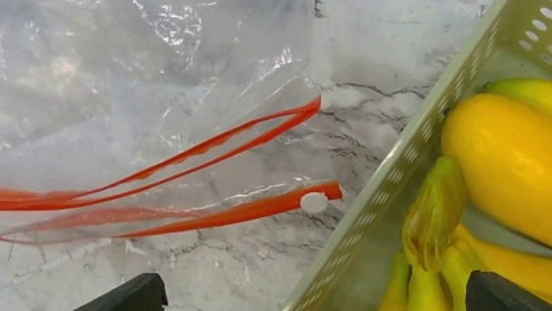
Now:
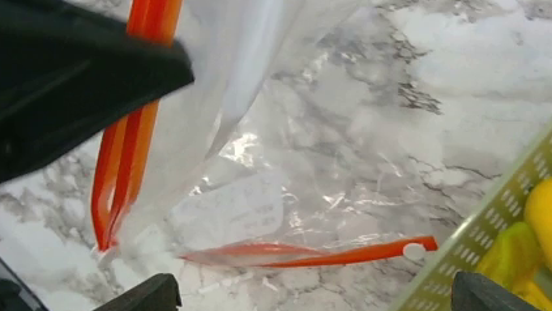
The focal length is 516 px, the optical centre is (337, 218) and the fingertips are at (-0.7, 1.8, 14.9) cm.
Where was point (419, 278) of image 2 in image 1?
[336, 236]
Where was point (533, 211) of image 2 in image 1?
[454, 139]
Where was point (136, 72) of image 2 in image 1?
out of view
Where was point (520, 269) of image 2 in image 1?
[452, 216]
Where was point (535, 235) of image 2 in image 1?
[460, 170]
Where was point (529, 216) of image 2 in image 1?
[449, 146]
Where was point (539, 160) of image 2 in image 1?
[460, 78]
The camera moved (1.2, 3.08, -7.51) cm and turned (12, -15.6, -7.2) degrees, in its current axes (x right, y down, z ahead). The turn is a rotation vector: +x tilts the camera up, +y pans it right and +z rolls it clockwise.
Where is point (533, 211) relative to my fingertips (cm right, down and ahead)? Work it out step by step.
Match in image 1: (454, 139)
Lens distortion: small
Without the rotation = (454, 139) rotated by (-12, 15.6, 7.2) degrees = (617, 272)
Shift in x = 617 - 533 = 84 px
Pixels from centre = 617 - 337 = 280 px
Depth = (focal length · move right - pixels from centre · move ahead) / shift = (516 · 1.2 - 280 · (-7.51)) / 84 = (619.2 - (-2102.8)) / 84 = 2722 / 84 = 32.4 cm
Right of the camera = (x - centre x) · depth / focal length = (533 - 337) · 32.4 / 516 = 12.3 cm
Down from the camera = (y - centre y) · depth / focal length = (211 - 218) · 32.4 / 516 = -0.4 cm
From the fingertips = (right, down, depth) - fingertips = (12.3, -0.4, 32.4) - (-0.7, 1.8, 14.9) = (13.0, -2.2, 17.5) cm
Between the fingers? no
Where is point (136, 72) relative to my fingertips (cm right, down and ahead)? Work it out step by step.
Match in image 1: out of view, so can't triangulate
Estimated depth ≈ 19.2 cm
Right of the camera = (x - centre x) · depth / focal length = (136 - 337) · 19.2 / 516 = -7.5 cm
Down from the camera = (y - centre y) · depth / focal length = (72 - 218) · 19.2 / 516 = -5.4 cm
From the fingertips = (right, down, depth) - fingertips = (-7.5, -5.4, 19.2) - (-0.7, 1.8, 14.9) = (-6.8, -7.2, 4.3) cm
Between the fingers? no
